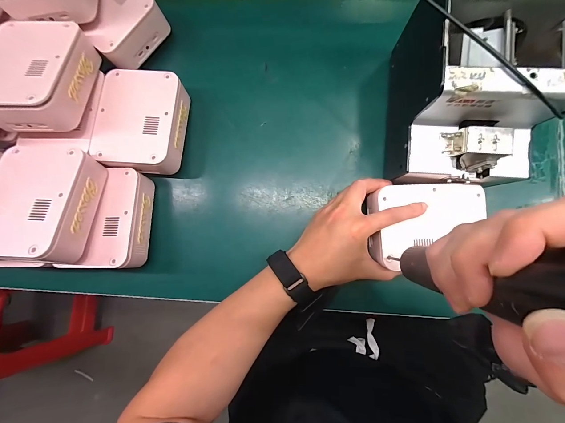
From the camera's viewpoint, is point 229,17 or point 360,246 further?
point 229,17

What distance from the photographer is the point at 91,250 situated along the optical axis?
0.317 meters

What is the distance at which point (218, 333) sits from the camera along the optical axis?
286 millimetres

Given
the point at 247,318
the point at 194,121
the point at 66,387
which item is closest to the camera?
the point at 247,318

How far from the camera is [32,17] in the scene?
1.026 ft

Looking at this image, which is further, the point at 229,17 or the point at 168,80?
the point at 229,17

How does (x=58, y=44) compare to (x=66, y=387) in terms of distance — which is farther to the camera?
(x=66, y=387)

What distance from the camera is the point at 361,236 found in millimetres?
281

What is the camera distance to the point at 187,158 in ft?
1.248

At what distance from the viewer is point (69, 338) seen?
3.006 ft

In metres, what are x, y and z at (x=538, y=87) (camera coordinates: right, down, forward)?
(0.209, -0.101, 0.216)

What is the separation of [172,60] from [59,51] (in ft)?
0.449

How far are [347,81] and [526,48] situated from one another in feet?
0.627

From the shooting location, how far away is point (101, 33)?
34.0cm

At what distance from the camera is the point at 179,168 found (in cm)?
36.2

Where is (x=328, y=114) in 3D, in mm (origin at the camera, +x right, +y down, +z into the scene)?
(66, -140, 381)

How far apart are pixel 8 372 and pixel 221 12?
1108 millimetres

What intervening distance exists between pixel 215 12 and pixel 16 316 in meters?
1.268

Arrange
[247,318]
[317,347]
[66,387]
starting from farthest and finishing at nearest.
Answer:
1. [66,387]
2. [317,347]
3. [247,318]

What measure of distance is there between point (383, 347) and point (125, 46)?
0.572 metres

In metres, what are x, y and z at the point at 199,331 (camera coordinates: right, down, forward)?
(-0.092, 0.133, 0.294)

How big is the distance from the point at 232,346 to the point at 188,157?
0.256m

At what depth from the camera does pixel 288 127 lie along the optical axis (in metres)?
0.384
